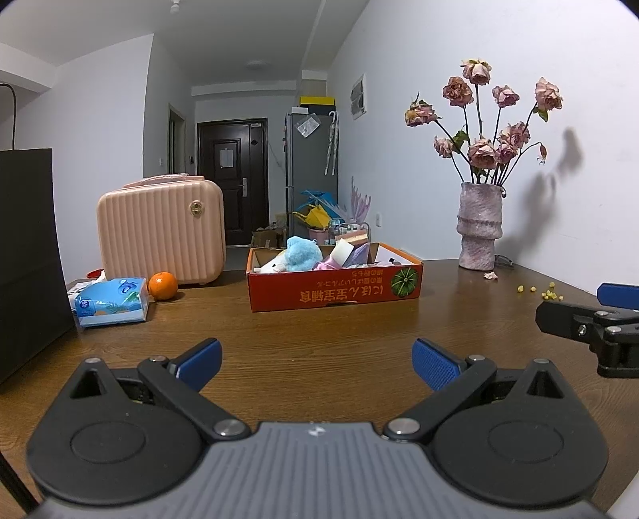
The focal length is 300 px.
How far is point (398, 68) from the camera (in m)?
1.476
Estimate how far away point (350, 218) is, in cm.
273.6
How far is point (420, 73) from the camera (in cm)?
124.9
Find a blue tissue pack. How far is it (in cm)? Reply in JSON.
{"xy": [114, 302], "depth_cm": 42.2}
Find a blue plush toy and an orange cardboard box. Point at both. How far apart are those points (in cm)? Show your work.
Blue plush toy: at (302, 254), depth ≈ 55.3 cm
Orange cardboard box: at (287, 290), depth ≈ 50.7 cm
Difference in the image plane ≈ 6.7 cm
Depth difference = 55.3 − 50.7 = 4.6 cm
Straight-line distance = √(difference in the image plane² + depth difference²) = √(6.7² + 4.6²) = 8.1 cm
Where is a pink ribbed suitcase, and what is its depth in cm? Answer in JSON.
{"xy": [158, 224], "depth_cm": 57.7}
